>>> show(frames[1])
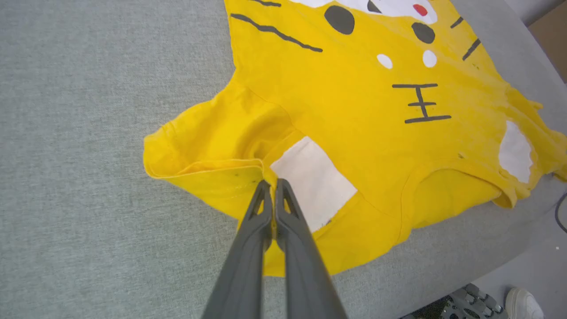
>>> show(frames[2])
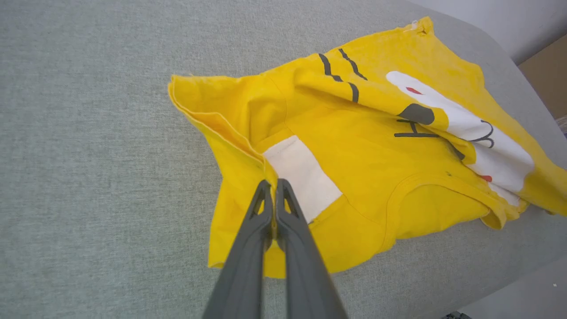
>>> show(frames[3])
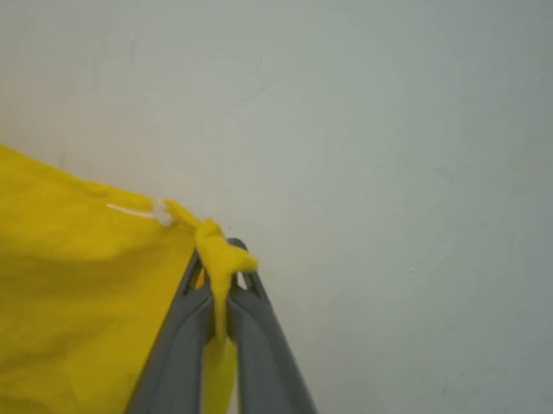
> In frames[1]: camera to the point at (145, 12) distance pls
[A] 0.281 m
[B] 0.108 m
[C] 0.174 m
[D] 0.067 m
[C]
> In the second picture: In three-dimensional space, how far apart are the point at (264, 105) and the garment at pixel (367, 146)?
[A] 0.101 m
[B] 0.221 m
[A]
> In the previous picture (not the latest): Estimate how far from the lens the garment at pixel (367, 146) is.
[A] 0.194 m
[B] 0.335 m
[A]
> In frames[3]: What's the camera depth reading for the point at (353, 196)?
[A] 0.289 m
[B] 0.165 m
[B]
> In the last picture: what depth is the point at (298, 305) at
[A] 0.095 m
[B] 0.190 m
[B]
